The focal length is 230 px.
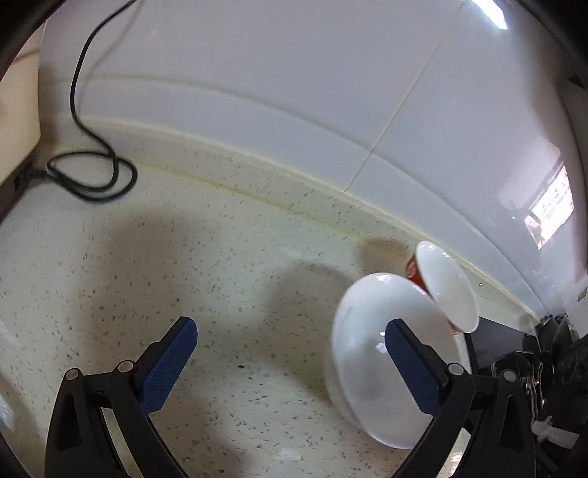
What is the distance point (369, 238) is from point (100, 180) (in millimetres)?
314

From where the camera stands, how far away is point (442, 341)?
0.417 ft

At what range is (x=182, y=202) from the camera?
19.4cm

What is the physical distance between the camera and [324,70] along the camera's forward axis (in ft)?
0.484

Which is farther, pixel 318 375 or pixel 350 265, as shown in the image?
pixel 350 265

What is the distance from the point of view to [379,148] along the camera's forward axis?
198 millimetres

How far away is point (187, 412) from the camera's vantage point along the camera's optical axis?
0.312 feet

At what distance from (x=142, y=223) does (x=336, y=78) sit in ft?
0.686

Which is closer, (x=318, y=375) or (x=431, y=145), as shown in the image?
(x=318, y=375)

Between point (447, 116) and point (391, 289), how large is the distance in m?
0.186

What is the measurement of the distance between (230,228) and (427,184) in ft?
0.725

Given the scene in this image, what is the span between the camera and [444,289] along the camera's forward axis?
206 mm

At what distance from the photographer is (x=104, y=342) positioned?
3.80 inches

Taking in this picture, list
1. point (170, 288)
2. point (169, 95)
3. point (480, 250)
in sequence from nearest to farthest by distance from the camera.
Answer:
point (170, 288) < point (169, 95) < point (480, 250)

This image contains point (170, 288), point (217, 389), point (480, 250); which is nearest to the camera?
point (217, 389)

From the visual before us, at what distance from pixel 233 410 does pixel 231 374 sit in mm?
24

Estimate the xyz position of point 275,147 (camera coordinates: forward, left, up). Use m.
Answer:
(0.208, 0.014, 0.103)

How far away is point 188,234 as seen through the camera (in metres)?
0.175

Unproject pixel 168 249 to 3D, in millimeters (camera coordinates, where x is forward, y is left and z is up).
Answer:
(158, 95, 1)

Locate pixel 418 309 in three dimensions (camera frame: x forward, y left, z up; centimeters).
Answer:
(14.1, -9.4, -4.2)

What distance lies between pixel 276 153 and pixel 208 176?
76mm

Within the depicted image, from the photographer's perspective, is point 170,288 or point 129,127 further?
point 129,127

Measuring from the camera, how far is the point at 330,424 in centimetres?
11.9
